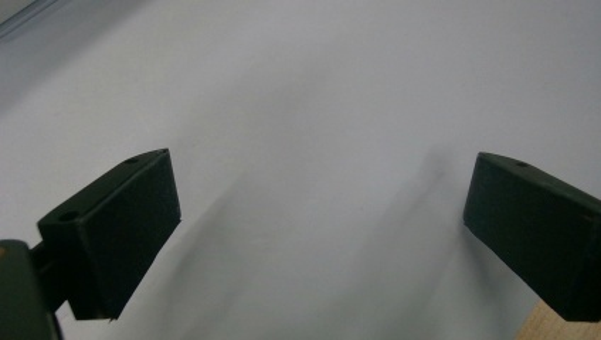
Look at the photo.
1. What's the range from the camera to the spot at pixel (401, 91)?
13 cm.
2. What's the distance to the spot at pixel (102, 91) from the camera position?
14 cm or so.
3. Who's closer to the camera, the spot at pixel (498, 252) or the spot at pixel (461, 251)?
Closer: the spot at pixel (498, 252)
4. How far does the spot at pixel (105, 149) lie from the point of view of this shot?
13 cm or so.
